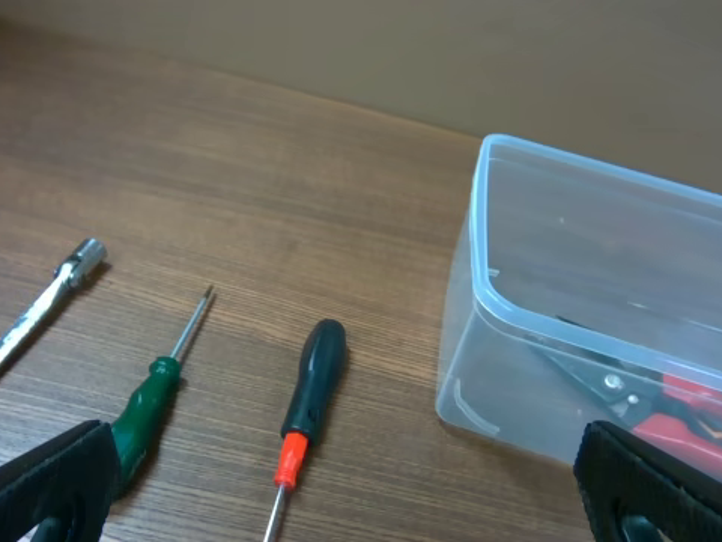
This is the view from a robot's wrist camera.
Input: Of the spot at pixel (653,456) and the pliers near (712,419), which sits deeper in the scene? Tell me briefly.
Output: The pliers near (712,419) sit farther back.
Input: Distance of the spot at pixel (297,368) from the lens? A rough figure will do. Tell me briefly.
Output: I'd say 274 millimetres.
Input: camera to the spot at pixel (492,471) longer than camera to the spot at pixel (615,440)? Return a boolean.
Output: true
Input: Compute the depth of the spot at pixel (223,169) in camera coordinates. A rough figure will do. Tell me briefly.
Output: 418 millimetres from the camera.
Input: distance camera the spot at pixel (223,231)
A rough figure will do. Tell me briefly.
Output: 353 millimetres from the camera.
Input: Camera distance of the spot at pixel (306,289)? A rough figure will do. Tell me briefly.
Output: I'd say 325 millimetres.
Input: How far is the spot at pixel (297,368) located from the pliers near (712,419)? A rough figure will do. Tell me briefly.
Output: approx 196 millimetres
